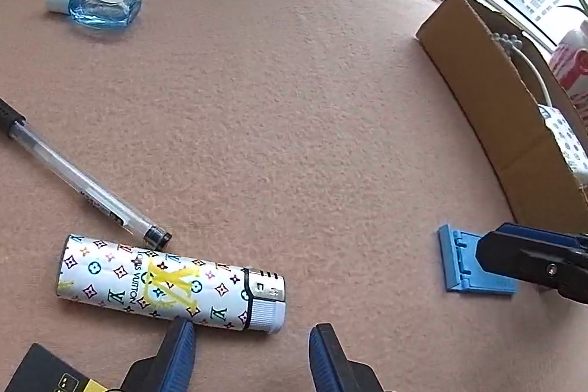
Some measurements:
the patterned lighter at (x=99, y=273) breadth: 2.2 cm.
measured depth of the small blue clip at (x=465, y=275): 17.9 cm.
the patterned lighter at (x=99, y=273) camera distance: 11.2 cm.
